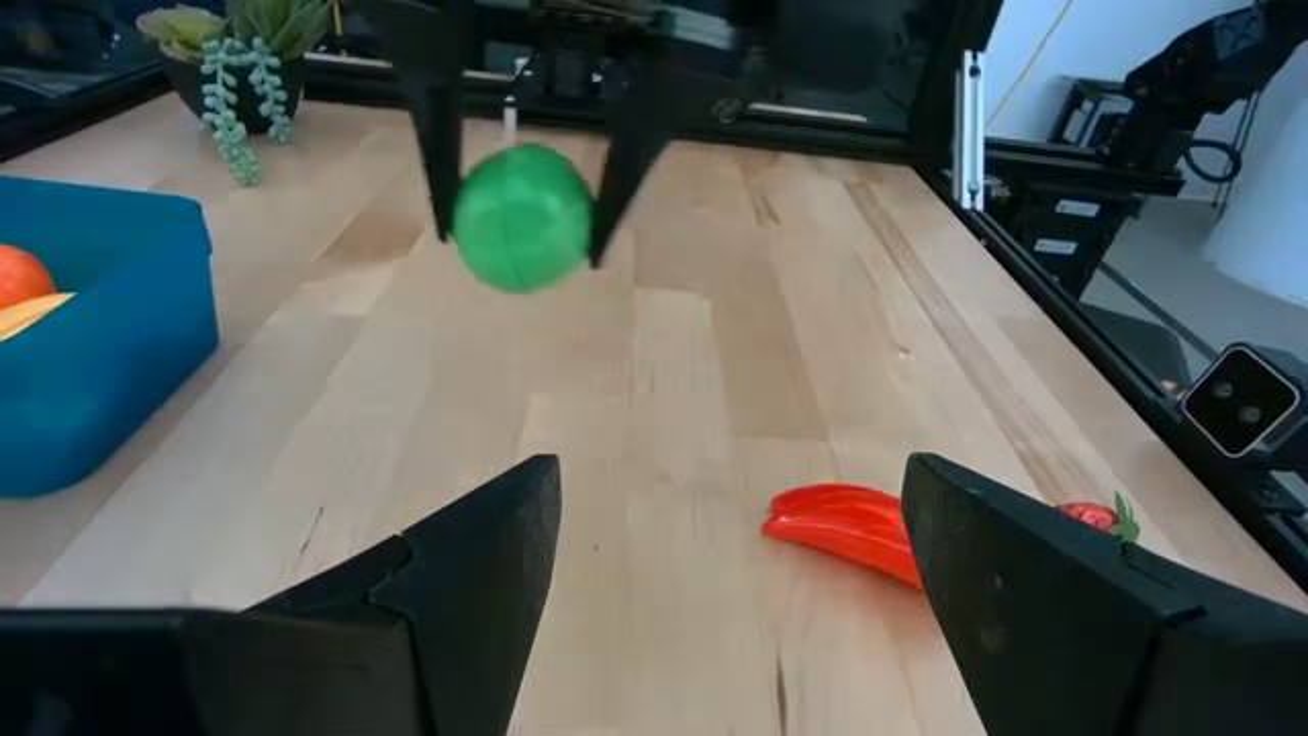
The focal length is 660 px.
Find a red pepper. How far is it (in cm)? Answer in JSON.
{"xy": [838, 518], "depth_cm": 24.5}
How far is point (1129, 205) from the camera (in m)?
0.686
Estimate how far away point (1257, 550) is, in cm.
28.3
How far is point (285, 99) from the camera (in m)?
0.511
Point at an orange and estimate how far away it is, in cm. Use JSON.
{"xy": [25, 277], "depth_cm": 27.8}
